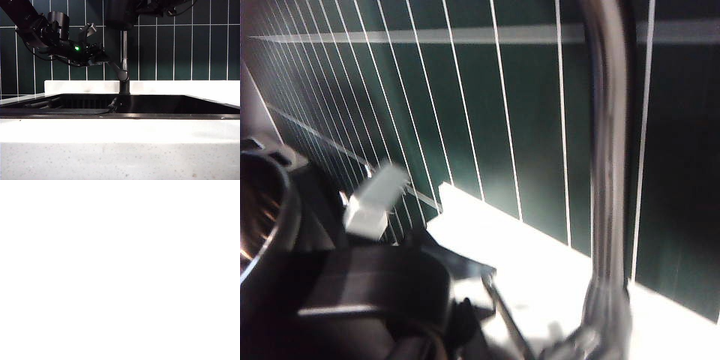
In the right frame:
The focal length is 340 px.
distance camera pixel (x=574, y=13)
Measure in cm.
26.5 centimetres.

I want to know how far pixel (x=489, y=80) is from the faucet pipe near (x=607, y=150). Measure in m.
0.215 metres.

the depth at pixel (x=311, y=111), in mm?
1021 millimetres.

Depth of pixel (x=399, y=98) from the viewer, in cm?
56.7 centimetres.

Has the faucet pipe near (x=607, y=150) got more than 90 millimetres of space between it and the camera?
Yes.

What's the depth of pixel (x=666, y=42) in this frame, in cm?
22.6 centimetres.

